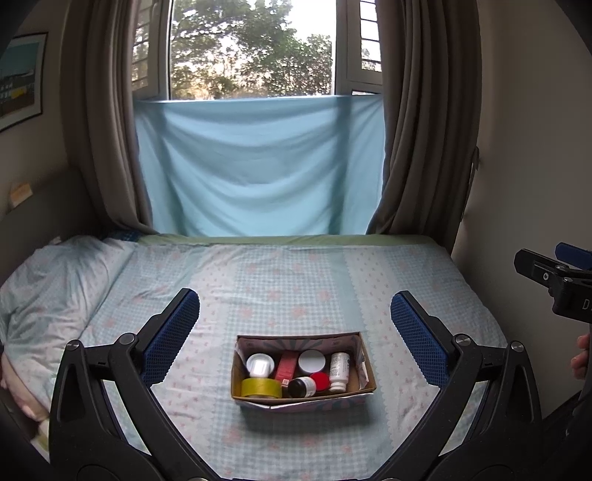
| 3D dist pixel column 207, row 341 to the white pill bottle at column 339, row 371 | 15 inches. |
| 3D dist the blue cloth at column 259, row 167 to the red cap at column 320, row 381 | 36 inches. |
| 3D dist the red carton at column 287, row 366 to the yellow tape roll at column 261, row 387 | 4 inches. |
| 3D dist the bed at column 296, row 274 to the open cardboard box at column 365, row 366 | 17 inches. |
